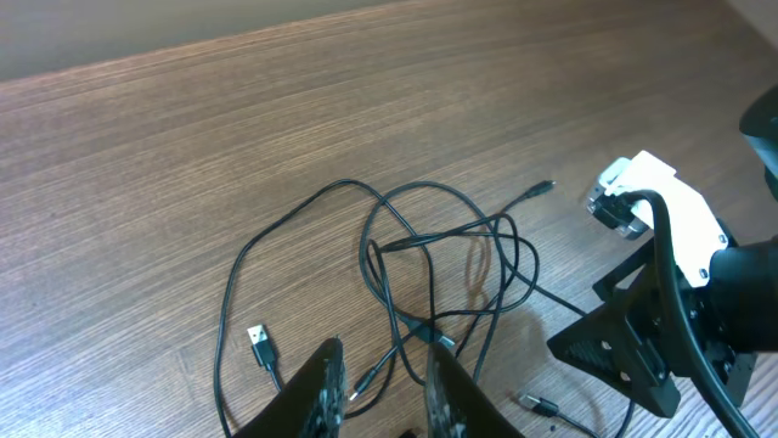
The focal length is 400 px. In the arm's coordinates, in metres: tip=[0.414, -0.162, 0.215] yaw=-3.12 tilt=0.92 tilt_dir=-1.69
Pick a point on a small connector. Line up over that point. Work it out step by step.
Small connector: at (263, 348)
Going straight down, the gripper lands at: (331, 393)
Error right in the picture ≈ -0.054 m
Error up in the picture ≈ 0.030 m
Picture right, in the arm's axes = (cos(yaw), sin(yaw)) = (cos(-3.12), sin(-3.12)) = (-1.000, -0.022)
Picture up, in the arm's axes = (-sin(yaw), cos(yaw)) = (0.022, -1.000)
Move = error right × picture right + error up × picture up = -0.054 × (-1.000, -0.022) + 0.030 × (0.022, -1.000) = (0.055, -0.029) m
Goal = tip + move = (0.414, -0.162) + (0.055, -0.029) = (0.469, -0.191) m
Length of the move = √(0.055² + (-0.029)²) = 0.062 m
Already lined up (within 0.02 m)? 0.062 ≥ 0.02, so no
